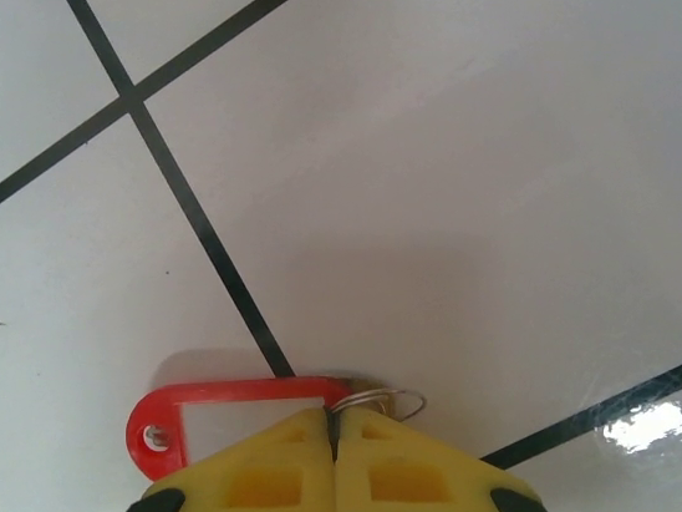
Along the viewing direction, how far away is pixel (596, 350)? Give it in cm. 9.1 cm from the camera.
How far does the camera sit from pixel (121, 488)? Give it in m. About 0.107 m.
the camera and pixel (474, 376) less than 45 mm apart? No
